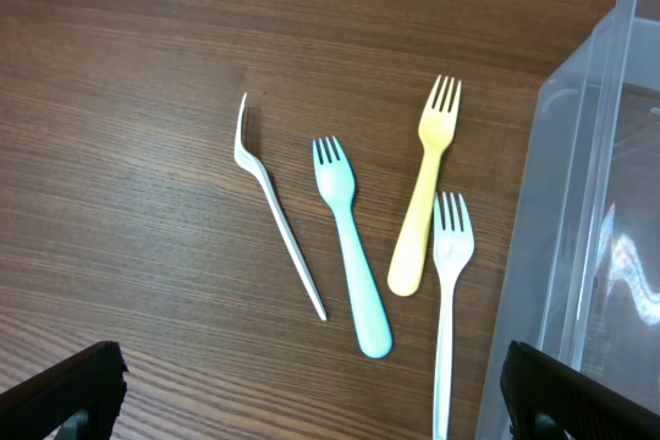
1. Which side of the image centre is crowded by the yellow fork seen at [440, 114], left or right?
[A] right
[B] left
[A]
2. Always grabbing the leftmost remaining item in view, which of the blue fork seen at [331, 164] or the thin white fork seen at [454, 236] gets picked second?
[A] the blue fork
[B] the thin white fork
[B]
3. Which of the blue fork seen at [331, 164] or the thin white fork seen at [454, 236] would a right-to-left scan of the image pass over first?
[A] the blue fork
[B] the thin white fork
[B]
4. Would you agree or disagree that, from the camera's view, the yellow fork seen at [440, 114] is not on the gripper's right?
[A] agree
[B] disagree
[B]
